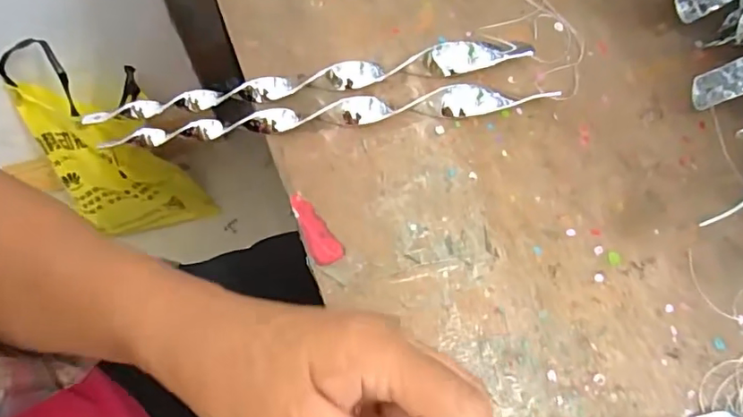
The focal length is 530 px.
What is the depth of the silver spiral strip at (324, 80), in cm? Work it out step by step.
Opposite edges: (80, 120), (532, 46)
Actual size ≈ 30.1 cm
Size in pixels = sqrt((532 - 80)^2 + (120 - 46)^2) = 458 px
Distance from the camera = focal length * actual size / size in pixels = 530 * 30.1 / 458 = 34.8 cm
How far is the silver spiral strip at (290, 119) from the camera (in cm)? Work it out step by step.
Opposite edges: (130, 134), (562, 93)
Actual size ≈ 27.9 cm
Size in pixels = sqrt((562 - 130)^2 + (134 - 93)^2) = 434 px
Distance from the camera = focal length * actual size / size in pixels = 530 * 27.9 / 434 = 34.1 cm
